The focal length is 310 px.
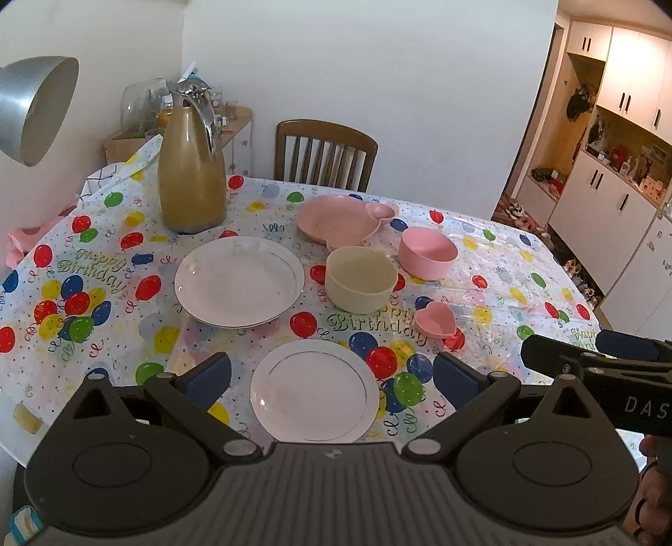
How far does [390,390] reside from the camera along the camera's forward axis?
0.39m

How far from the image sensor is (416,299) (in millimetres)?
532

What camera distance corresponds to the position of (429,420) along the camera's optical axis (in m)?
0.36

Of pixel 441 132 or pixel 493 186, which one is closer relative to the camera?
pixel 441 132

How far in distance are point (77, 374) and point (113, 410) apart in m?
0.40

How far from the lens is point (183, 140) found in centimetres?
46.6

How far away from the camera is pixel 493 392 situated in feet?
0.27

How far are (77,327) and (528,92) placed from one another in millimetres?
1815

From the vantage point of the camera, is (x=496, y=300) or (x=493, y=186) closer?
(x=496, y=300)

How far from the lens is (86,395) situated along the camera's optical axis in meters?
0.07

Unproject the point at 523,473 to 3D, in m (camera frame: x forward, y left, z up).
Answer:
(0.045, -0.038, -0.038)

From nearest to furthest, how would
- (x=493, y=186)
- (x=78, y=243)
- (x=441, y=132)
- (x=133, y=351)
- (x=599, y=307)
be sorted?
(x=133, y=351)
(x=78, y=243)
(x=441, y=132)
(x=493, y=186)
(x=599, y=307)

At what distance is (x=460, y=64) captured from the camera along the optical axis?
106.6 centimetres

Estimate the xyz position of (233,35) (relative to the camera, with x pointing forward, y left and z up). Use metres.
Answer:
(0.993, 0.420, 1.040)

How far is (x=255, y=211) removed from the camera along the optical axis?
0.67 metres

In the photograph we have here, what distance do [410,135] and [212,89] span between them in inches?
36.59

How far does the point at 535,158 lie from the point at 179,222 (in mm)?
3453

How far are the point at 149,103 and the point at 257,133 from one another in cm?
64.7

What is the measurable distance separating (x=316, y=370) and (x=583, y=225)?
2703 millimetres

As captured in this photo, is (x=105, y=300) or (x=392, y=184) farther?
(x=392, y=184)

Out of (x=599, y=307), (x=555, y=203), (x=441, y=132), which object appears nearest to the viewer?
(x=441, y=132)

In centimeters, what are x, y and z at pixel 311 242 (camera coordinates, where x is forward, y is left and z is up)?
(60.9, 4.1, 7.3)

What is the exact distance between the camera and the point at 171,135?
0.47 metres
